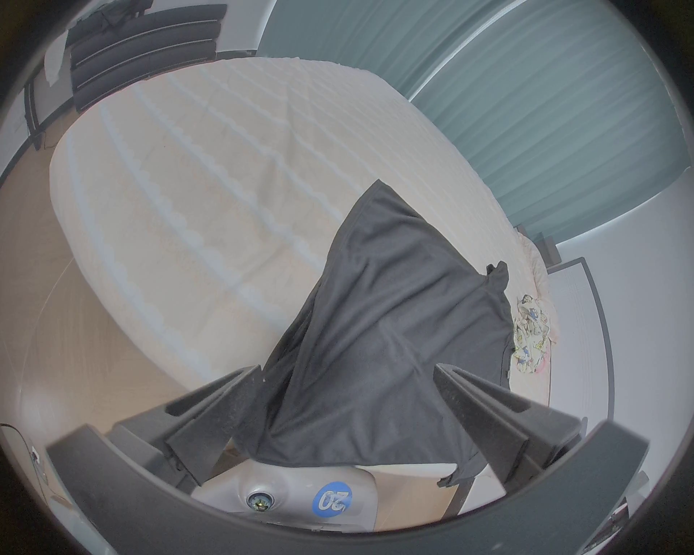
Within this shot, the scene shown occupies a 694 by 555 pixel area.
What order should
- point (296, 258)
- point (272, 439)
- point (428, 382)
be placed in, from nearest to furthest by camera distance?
point (272, 439), point (296, 258), point (428, 382)

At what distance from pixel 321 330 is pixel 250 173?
0.676ft

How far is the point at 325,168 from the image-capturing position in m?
0.268

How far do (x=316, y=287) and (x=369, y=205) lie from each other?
16.2 centimetres

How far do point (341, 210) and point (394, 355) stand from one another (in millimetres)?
205

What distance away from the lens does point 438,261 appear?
324mm

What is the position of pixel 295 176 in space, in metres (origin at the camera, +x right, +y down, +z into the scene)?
(-0.070, -0.140, 0.234)

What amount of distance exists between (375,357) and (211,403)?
17.7 centimetres

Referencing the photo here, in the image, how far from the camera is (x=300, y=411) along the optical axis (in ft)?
0.483

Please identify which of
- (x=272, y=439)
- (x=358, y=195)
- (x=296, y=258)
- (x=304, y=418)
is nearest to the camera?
(x=272, y=439)

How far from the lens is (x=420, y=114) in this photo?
0.809 metres

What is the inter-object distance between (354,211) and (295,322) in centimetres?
17.6

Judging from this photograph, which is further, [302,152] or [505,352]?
[505,352]

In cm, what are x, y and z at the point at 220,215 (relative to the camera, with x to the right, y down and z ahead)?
(-13.3, -6.5, 17.0)

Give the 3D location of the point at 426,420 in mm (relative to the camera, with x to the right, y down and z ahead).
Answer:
(110, 198, 209)

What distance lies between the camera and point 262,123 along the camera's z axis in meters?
0.235

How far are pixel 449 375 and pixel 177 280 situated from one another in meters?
0.214

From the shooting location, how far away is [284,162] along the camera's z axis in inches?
9.12

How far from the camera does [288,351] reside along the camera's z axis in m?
0.162

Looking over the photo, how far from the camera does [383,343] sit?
0.214 m

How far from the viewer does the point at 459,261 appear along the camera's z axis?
37.1cm

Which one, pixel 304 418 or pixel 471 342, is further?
pixel 471 342

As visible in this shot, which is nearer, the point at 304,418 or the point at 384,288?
the point at 304,418
